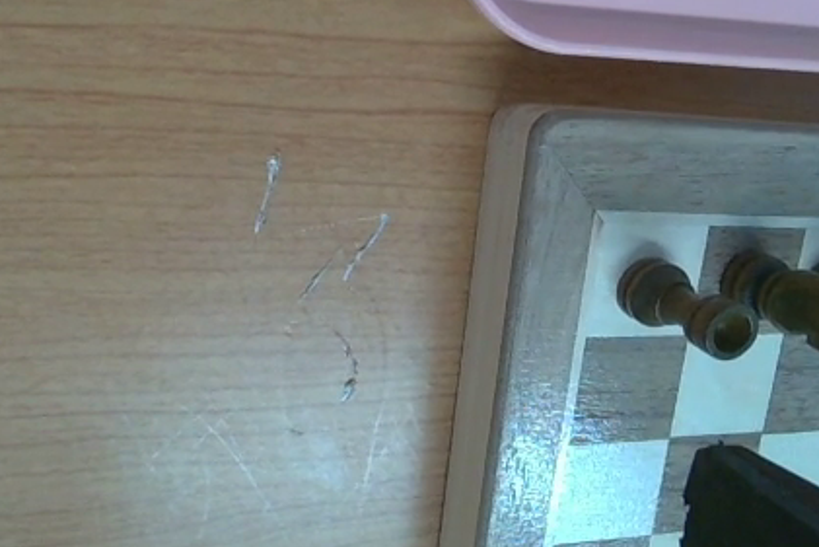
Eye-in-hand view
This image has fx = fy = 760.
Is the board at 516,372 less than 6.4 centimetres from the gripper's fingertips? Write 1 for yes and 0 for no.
0

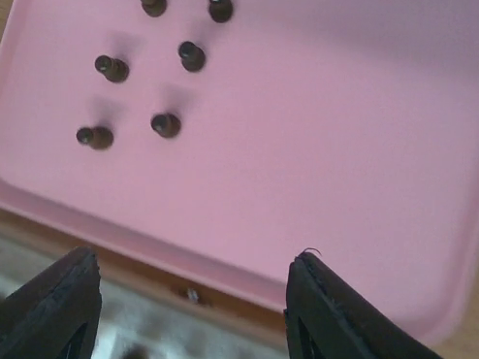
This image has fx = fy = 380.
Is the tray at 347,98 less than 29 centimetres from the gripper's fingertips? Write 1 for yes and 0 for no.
1

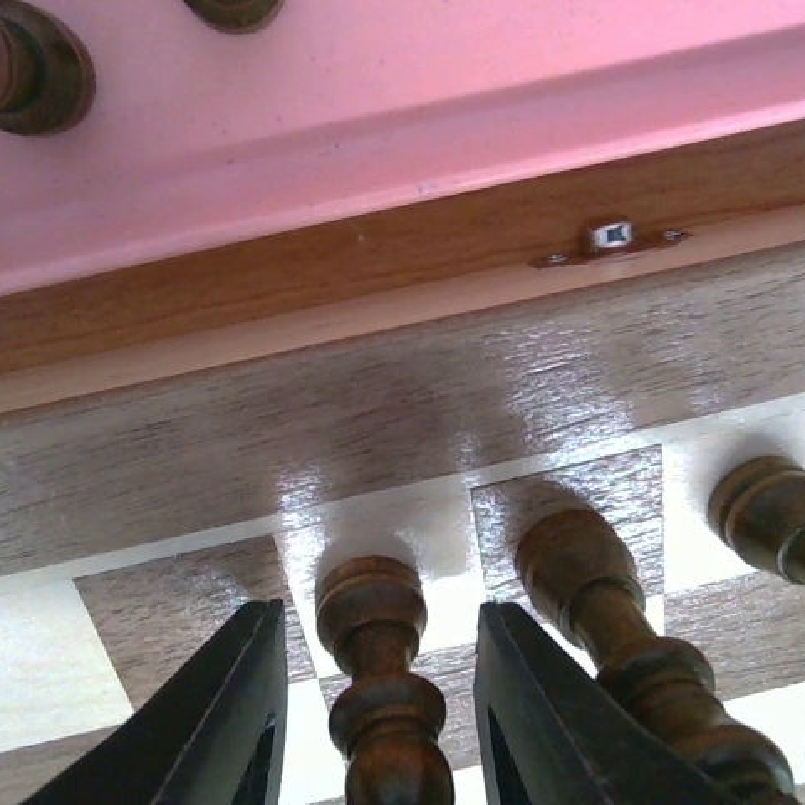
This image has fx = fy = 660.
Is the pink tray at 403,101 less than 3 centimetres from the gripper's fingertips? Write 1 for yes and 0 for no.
0

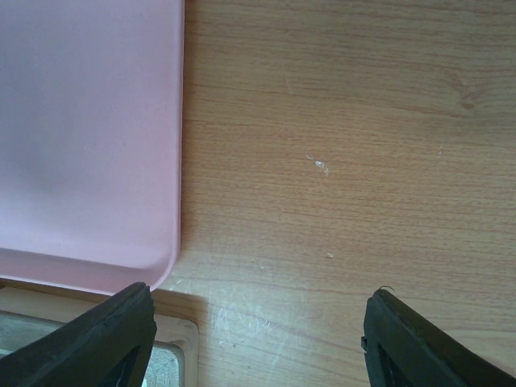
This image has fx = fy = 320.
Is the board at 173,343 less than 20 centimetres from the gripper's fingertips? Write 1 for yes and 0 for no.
1

